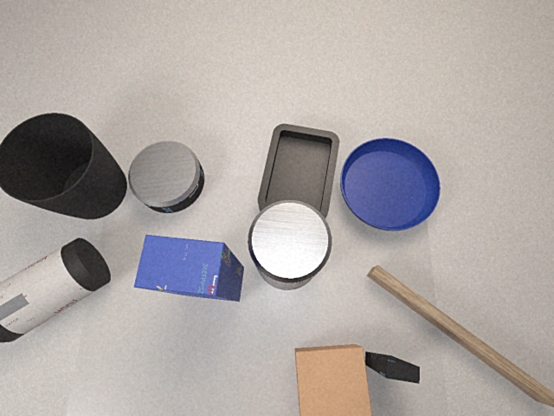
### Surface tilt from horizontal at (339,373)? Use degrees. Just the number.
0

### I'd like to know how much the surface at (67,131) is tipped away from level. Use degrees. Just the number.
86

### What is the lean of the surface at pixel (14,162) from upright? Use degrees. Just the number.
3

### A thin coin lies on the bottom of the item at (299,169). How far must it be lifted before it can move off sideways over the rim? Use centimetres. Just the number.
1.6

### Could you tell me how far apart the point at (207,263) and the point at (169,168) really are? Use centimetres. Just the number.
18.6

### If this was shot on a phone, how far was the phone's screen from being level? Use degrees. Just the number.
17

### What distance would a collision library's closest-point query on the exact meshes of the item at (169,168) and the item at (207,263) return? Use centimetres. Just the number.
6.5

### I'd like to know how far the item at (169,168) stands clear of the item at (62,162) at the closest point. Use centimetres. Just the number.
1.0

